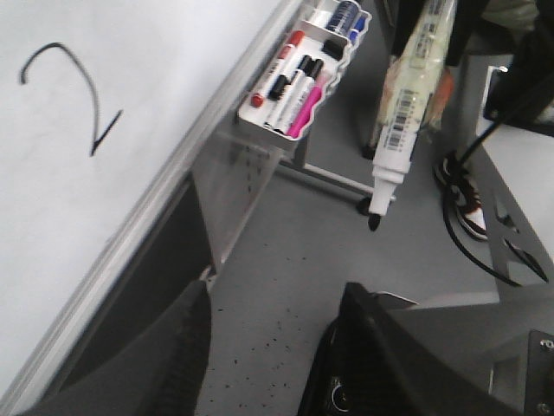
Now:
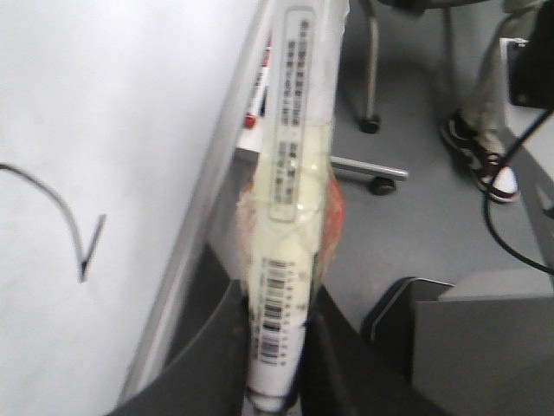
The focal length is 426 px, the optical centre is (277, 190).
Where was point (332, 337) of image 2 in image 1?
on the gripper
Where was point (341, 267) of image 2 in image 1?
[320, 276]
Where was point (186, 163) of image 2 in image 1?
[192, 94]
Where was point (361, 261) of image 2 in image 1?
[340, 273]
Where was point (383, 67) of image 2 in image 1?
hidden
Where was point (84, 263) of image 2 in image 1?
[96, 142]
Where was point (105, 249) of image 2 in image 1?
[116, 137]
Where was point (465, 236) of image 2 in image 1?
[442, 266]
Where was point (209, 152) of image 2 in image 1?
[212, 92]
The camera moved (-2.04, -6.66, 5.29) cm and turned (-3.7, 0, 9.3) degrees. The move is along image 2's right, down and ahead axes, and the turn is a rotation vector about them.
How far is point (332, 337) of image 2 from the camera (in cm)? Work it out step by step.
In image 1: it moves with the camera, so can't triangulate
Estimated depth ≈ 8.4 cm
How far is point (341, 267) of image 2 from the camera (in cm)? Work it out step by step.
In image 1: (320, 276)
Lens distortion: small
Corrected for the turn = (320, 276) rotated by (3.7, 0, -9.3) degrees = (331, 240)
Shift in y = 240 − 267 = -27 px
Pixels from centre = 240 − 190 = 50 px
Depth = (focal length × move down − pixels from centre × move ahead) ÷ shift = (426 × (-6.66) − 50 × 5.29) ÷ (-27) = (-2837.16 − 264.5) ÷ (-27) = -3101.66 ÷ (-27) = 114.9 cm
